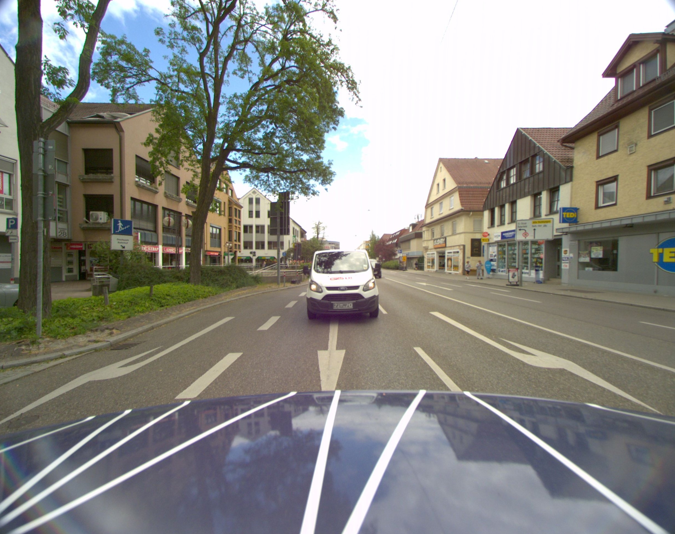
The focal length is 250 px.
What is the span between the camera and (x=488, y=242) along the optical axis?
22763 millimetres

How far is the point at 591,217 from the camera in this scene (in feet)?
44.7

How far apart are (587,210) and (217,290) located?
20.7m

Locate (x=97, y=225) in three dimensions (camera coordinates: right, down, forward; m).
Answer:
(-16.89, -2.93, 17.69)

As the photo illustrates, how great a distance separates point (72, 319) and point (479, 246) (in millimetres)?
30746

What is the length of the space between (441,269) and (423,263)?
523 inches

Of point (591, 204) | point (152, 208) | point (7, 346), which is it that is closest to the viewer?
point (7, 346)

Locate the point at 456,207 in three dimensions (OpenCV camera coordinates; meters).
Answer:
(13.95, -7.01, 29.36)

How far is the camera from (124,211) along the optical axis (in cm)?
1793

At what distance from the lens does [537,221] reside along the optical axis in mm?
14397

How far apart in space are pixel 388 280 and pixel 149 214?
20.9m

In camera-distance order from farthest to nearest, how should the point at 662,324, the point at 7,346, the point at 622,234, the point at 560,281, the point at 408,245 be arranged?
1. the point at 408,245
2. the point at 560,281
3. the point at 622,234
4. the point at 662,324
5. the point at 7,346

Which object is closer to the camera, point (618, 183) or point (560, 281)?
point (618, 183)

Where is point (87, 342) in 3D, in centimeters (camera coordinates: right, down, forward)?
(-517, 155, 521)

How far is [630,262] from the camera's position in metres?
11.8

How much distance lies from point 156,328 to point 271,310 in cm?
347

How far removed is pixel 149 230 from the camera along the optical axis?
20.7 metres

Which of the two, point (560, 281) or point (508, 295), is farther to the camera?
point (560, 281)

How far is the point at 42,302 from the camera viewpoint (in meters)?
5.59

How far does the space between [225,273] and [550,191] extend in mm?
21545

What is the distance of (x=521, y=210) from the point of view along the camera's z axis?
1883cm

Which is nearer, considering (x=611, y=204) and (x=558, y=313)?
(x=558, y=313)

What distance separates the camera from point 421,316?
739cm
